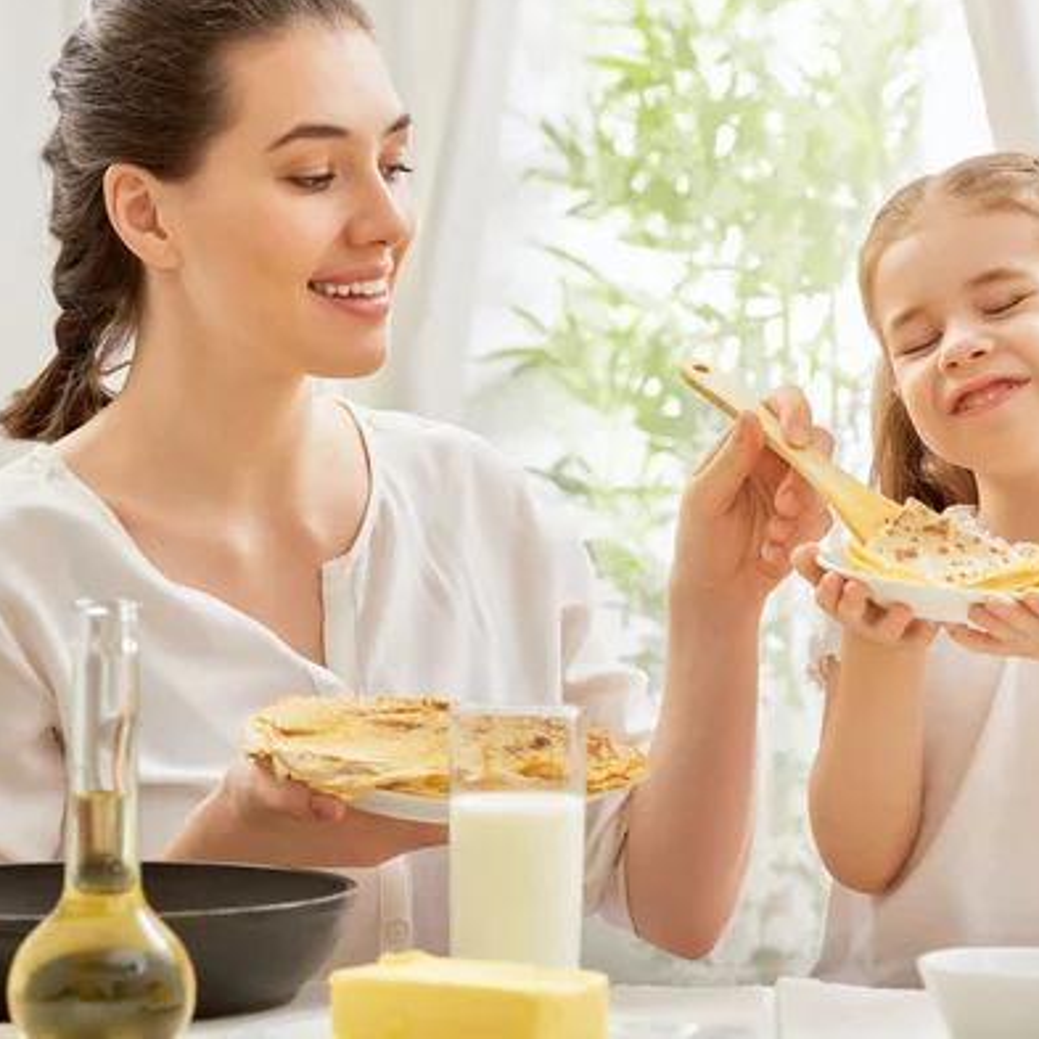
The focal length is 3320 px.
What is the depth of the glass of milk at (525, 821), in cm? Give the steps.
Edge pixels: (517, 708), (517, 963)
Physical span ≈ 12.9 cm
Span in pixels = 963 − 708 = 255 px
Distance from the camera = focal length × physical span / span in pixels = 3320 × 12.9 / 255 = 168.0 cm
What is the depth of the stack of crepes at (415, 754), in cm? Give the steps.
Edge pixels: (245, 754), (644, 754)
Physical span ≈ 22.1 cm
Span in pixels = 644 − 245 = 399 px
Distance from the camera = focal length × physical span / span in pixels = 3320 × 22.1 / 399 = 183.9 cm
